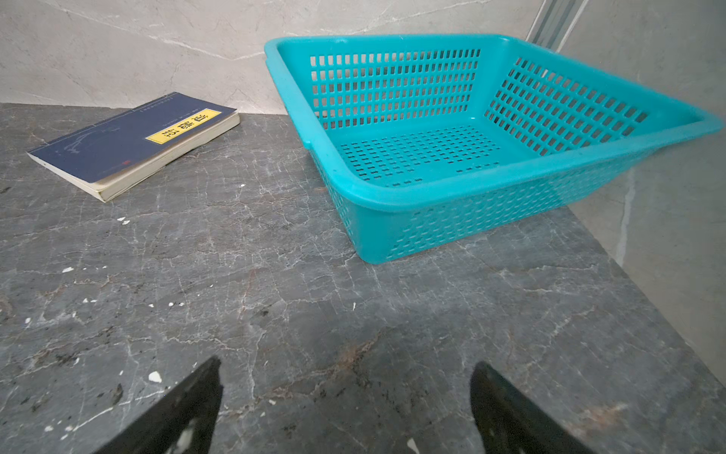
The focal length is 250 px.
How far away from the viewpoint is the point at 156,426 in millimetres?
63

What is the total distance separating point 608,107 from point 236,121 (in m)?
0.444

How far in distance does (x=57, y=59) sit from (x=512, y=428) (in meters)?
0.591

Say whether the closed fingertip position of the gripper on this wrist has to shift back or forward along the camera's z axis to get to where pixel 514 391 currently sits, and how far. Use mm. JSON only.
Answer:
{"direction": "back", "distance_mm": 19}

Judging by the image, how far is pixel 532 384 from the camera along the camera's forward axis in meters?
0.172

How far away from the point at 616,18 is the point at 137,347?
559 mm

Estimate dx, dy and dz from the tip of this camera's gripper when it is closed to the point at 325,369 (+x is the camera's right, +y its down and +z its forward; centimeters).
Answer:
(-1.4, 3.8, 7.5)

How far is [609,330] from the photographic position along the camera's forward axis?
202mm

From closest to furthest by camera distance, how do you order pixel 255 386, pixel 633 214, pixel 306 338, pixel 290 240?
pixel 255 386
pixel 306 338
pixel 290 240
pixel 633 214

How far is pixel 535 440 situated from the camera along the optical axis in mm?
63

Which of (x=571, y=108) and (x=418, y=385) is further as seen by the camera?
(x=571, y=108)

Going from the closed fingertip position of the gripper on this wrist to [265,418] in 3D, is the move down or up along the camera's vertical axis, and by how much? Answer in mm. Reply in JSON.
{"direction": "down", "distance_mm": 55}

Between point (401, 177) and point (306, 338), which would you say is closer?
point (306, 338)

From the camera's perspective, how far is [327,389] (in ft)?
0.532

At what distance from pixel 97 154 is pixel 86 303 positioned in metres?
0.170

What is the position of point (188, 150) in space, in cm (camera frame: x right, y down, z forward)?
(-19.2, -8.7, 30.7)

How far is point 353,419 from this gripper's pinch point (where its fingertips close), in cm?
8.2

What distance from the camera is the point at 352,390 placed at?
163 millimetres

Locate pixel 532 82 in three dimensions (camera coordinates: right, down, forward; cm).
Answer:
(24.2, -17.6, 33.1)

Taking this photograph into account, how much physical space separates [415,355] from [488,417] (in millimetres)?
99

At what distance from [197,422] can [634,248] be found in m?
0.426

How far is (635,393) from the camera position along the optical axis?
173 mm

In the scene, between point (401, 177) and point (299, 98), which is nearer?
point (299, 98)

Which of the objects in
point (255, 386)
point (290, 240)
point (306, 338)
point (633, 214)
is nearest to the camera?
point (255, 386)

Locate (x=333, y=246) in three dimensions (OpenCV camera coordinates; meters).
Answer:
(-0.013, 0.017, 0.234)

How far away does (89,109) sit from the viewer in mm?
365

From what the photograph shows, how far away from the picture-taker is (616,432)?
0.158 meters
